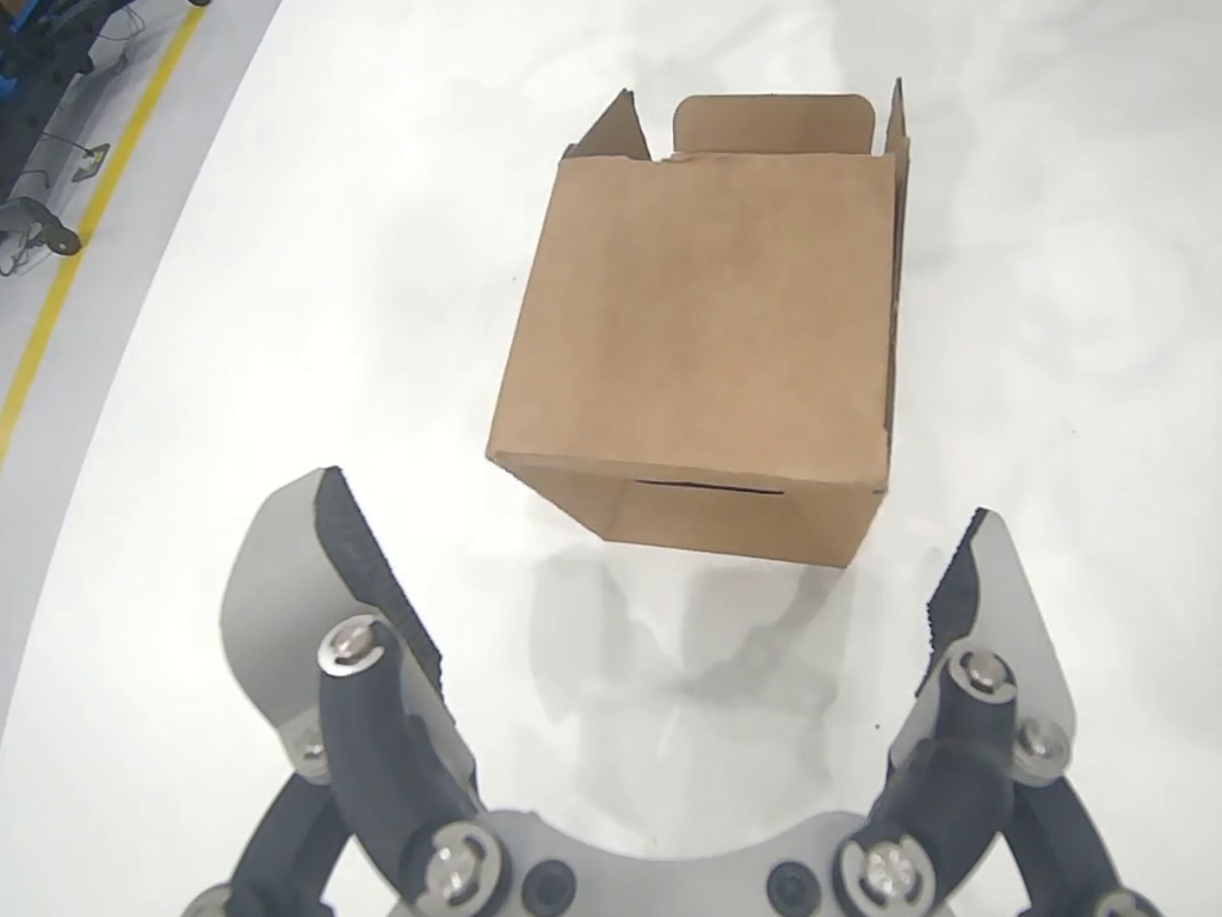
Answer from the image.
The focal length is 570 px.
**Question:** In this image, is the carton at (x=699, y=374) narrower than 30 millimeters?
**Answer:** Nope

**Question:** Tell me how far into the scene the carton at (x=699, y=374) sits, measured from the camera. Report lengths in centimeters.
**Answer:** Estimated at 11.4 centimeters.

